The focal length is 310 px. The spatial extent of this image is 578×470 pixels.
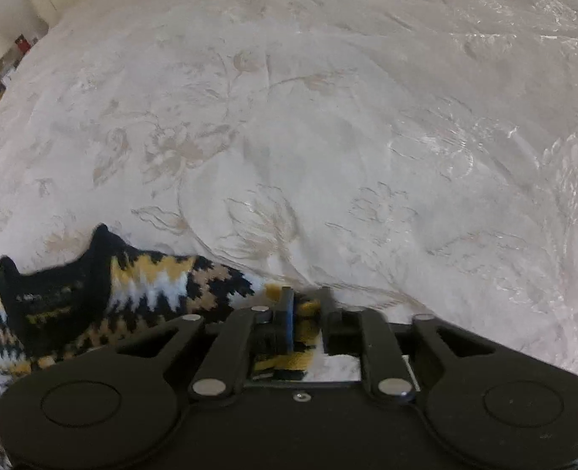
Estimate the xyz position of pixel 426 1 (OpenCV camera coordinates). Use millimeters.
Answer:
(125, -218, 208)

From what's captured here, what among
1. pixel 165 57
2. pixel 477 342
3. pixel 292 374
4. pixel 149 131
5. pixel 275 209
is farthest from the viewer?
pixel 165 57

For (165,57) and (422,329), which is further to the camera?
(165,57)

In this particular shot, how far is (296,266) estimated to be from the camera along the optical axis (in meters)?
0.14

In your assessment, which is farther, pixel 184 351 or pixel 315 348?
pixel 315 348

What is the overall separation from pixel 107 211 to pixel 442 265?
219mm

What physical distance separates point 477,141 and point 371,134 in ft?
0.20

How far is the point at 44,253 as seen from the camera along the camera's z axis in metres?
0.21

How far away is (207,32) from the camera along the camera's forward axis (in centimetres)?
28.1

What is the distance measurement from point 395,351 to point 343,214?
0.09 m

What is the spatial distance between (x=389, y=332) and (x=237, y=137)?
6.10 inches

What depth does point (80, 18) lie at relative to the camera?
0.59 meters

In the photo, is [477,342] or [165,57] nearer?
[477,342]

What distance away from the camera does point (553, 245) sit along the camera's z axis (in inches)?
4.27

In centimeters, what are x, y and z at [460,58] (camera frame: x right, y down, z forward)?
(11.9, -12.3, 16.8)

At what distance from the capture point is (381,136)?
161 millimetres

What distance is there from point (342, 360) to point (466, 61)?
0.20 meters

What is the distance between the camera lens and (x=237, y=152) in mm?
185

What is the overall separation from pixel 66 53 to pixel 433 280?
0.77 meters

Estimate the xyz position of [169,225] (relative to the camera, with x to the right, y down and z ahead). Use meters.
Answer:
(-0.072, -0.006, 0.178)

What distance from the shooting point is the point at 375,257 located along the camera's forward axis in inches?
5.35

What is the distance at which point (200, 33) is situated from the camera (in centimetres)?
28.4

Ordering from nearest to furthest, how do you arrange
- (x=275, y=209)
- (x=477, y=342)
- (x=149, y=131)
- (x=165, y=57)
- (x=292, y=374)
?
(x=477, y=342) → (x=292, y=374) → (x=275, y=209) → (x=149, y=131) → (x=165, y=57)
